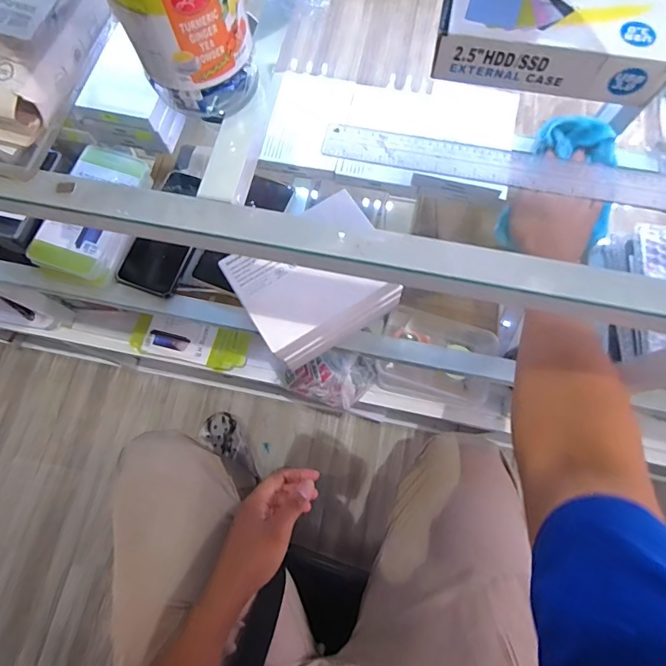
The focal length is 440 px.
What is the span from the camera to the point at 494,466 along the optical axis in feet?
1.75

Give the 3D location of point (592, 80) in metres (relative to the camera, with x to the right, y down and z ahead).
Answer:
(0.174, -0.170, 0.285)

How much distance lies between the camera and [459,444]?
57.9 centimetres

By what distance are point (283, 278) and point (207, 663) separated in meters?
0.35

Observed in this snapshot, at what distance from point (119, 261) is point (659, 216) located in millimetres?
692

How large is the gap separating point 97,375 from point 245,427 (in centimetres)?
38.6

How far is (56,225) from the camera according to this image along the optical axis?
20.52 inches

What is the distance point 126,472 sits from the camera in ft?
1.74

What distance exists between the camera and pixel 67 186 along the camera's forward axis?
0.948ft

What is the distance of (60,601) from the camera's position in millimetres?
898

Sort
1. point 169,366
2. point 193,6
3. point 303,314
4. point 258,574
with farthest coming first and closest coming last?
1. point 169,366
2. point 258,574
3. point 303,314
4. point 193,6

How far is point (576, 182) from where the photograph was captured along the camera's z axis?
0.918 ft

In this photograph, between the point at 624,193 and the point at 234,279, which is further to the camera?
the point at 234,279

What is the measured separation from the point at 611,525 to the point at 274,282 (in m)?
0.31

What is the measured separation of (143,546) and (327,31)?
1.51m

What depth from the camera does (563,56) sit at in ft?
0.90

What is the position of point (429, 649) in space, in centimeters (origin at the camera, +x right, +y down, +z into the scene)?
(9.4, 31.1, 45.6)

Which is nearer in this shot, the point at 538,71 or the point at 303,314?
the point at 538,71

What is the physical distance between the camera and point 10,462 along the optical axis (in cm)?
97.4

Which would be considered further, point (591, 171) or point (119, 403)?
point (119, 403)

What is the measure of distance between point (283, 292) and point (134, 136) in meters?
0.33

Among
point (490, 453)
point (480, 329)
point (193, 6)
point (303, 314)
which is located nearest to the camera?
point (193, 6)

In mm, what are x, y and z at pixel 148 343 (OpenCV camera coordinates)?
(-311, 15, 731)
